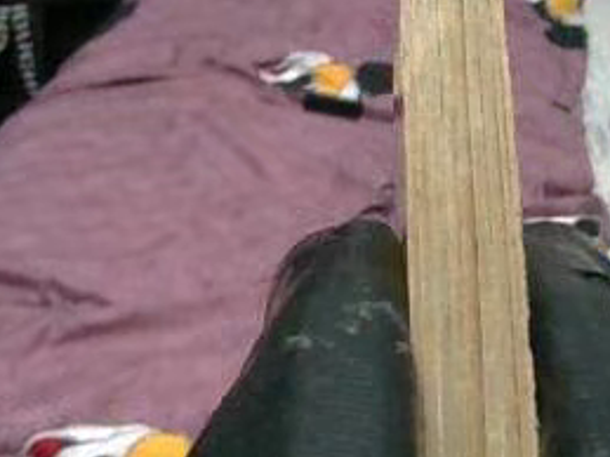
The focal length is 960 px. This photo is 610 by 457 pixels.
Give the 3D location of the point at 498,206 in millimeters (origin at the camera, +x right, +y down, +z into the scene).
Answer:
(15, -2, 74)

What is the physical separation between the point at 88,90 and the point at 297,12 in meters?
0.232

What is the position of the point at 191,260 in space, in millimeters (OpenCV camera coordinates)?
(-78, 21, 670)

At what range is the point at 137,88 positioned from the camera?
888 mm

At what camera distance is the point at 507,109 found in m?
0.080

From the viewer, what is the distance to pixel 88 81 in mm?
907

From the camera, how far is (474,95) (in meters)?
0.081

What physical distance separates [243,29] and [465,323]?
3.026ft

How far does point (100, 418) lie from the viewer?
1.797ft

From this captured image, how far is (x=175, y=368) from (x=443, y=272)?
521mm

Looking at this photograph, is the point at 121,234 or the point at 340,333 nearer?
the point at 340,333

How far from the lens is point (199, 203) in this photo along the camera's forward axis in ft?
2.407

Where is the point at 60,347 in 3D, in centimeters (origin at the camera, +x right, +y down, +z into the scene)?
(-14.9, 7.2, 59.9)

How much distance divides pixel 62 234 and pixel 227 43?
317mm

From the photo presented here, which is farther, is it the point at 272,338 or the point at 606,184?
the point at 606,184

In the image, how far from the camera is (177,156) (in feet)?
2.595

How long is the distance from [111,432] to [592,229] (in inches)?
14.17

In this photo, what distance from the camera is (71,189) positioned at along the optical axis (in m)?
0.756

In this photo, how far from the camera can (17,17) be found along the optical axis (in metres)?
1.299

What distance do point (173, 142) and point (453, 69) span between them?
2.424 feet
